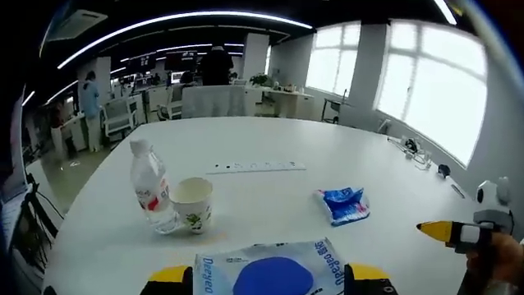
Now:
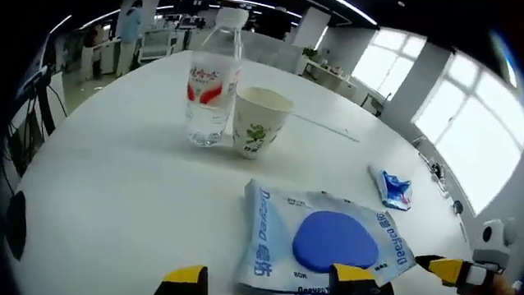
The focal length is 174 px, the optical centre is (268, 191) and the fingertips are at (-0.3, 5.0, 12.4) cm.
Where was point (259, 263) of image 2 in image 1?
out of view
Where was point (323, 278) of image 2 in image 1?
out of view
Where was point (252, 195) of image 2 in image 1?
[198, 266]
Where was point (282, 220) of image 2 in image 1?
[224, 275]
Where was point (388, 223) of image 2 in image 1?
[326, 249]
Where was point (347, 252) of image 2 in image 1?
[280, 287]
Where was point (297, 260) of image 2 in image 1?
out of view
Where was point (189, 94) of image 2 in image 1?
[141, 205]
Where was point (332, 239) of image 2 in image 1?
[264, 281]
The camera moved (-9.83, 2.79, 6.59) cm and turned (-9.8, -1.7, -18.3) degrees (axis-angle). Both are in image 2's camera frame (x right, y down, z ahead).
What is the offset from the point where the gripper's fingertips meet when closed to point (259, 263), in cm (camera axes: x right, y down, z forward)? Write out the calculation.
Same point in image 1: out of view, so can't triangulate
Depth by eye ~ 12.6 cm
Right of the camera ~ -0.7 cm
Down from the camera ~ 5.6 cm
From the fingertips = (right, down, depth) - fingertips = (-0.7, 5.6, 12.6) - (-0.3, 5.0, 12.4) = (-0.4, 0.6, 0.2) cm
Between the fingers? yes
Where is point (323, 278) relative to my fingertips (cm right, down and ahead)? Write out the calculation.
Same point in image 1: out of view, so can't triangulate
Depth by eye ~ 13.8 cm
Right of the camera ~ 5.0 cm
Down from the camera ~ 8.0 cm
From the fingertips = (right, down, depth) - fingertips = (5.0, 8.0, 13.8) - (-0.3, 5.0, 12.4) = (5.3, 3.0, 1.4) cm
Between the fingers? no
